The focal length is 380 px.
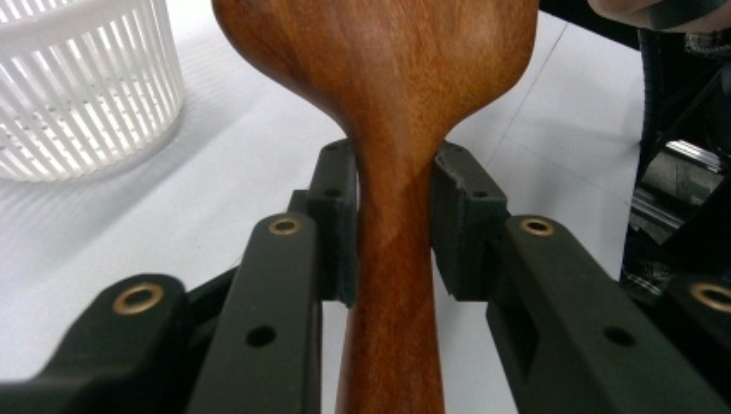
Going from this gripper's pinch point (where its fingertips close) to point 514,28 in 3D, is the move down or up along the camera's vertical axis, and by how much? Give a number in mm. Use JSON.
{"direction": "up", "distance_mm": 43}

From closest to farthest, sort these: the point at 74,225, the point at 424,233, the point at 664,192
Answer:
1. the point at 424,233
2. the point at 74,225
3. the point at 664,192

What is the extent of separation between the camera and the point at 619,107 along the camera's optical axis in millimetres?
359

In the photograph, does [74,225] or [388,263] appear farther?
[74,225]

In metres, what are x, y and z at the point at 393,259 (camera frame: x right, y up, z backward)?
(0.007, -0.013, -0.091)

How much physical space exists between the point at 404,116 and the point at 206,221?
0.158m

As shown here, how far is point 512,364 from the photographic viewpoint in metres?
0.072

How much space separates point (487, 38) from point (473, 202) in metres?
0.048

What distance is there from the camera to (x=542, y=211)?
0.868 ft

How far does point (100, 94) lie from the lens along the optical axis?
0.184 m

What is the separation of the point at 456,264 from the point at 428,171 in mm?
29

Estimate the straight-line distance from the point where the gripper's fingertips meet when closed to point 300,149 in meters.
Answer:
0.162

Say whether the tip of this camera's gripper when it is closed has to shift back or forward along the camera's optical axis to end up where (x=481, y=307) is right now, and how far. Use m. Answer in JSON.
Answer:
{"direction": "forward", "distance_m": 0.107}

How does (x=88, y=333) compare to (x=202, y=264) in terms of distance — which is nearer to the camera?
(x=88, y=333)

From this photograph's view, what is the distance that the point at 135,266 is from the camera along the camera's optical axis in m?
0.193

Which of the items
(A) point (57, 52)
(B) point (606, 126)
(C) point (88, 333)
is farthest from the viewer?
(B) point (606, 126)

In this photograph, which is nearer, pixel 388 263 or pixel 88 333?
pixel 88 333

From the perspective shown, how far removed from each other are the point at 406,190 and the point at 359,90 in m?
0.028

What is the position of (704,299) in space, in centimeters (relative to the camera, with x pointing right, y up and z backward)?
(5.5, -1.5, -6.1)

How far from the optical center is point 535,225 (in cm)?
7.9

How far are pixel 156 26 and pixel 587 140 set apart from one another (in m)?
0.328

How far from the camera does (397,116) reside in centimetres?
9.8

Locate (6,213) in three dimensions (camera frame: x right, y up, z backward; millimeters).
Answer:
(-190, -3, -197)

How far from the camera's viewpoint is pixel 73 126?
0.597 ft

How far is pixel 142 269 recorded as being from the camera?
19.2cm

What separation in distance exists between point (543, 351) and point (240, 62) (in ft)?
0.996

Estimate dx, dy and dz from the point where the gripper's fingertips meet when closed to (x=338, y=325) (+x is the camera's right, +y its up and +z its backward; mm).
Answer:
(-19, -66, -87)
